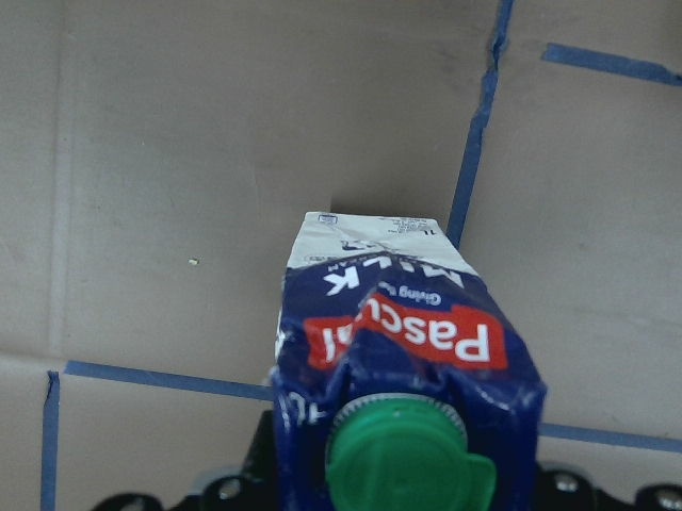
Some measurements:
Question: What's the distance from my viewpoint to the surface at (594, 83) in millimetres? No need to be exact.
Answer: 286

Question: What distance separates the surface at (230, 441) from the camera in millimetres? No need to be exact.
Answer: 331

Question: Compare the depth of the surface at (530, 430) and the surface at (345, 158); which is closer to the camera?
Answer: surface at (530, 430)

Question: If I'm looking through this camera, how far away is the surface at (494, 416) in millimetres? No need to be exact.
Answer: 109

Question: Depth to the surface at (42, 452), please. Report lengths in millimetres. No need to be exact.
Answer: 328

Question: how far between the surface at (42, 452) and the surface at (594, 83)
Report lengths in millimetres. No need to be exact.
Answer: 418

